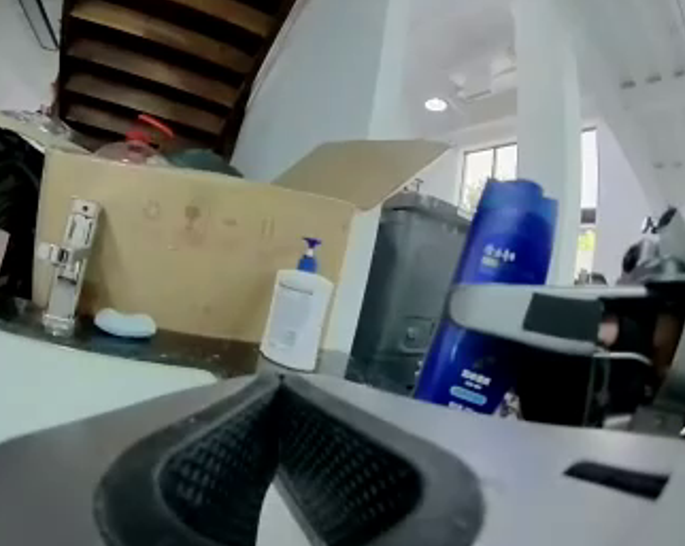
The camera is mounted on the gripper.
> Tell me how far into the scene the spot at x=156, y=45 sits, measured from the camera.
146.5 centimetres.
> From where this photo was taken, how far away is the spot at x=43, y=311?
34.0 centimetres.
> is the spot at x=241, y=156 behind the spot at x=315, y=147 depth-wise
Yes.
